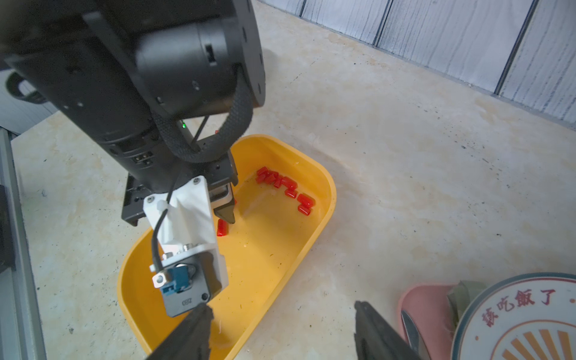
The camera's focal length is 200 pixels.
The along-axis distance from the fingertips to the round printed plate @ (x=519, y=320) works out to 0.055 meters.
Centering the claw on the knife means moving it 0.133 meters to the right and 0.131 meters down.
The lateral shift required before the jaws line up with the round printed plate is 0.215 meters to the right.
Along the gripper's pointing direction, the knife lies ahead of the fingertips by 0.056 meters.
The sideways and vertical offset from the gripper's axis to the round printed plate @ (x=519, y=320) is 0.215 meters to the right and 0.093 meters down.
